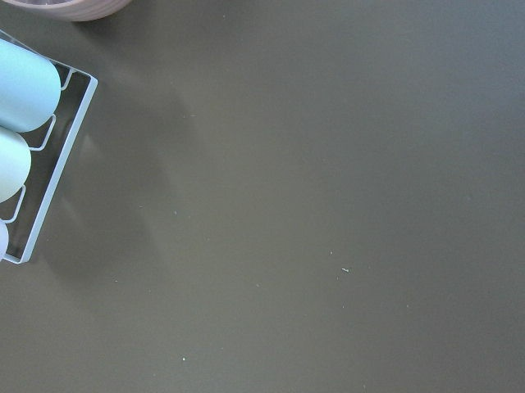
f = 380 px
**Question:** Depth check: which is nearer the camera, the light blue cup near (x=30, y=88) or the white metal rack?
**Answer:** The light blue cup.

